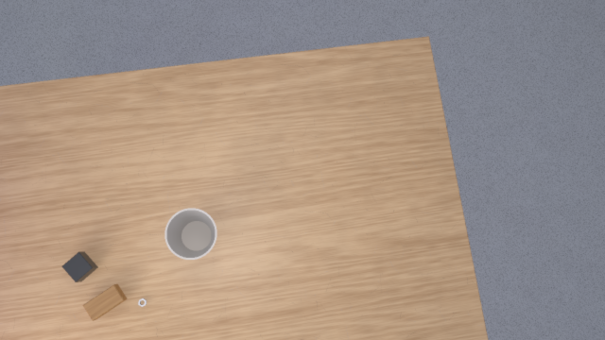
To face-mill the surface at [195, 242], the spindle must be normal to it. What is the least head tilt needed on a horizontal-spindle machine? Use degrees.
Approx. 90 deg.
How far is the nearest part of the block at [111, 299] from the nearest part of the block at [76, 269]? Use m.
Approx. 0.04 metres.
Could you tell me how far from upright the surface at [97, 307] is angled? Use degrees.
Approx. 90 deg.
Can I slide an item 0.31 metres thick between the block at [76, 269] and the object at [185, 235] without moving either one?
Nope.
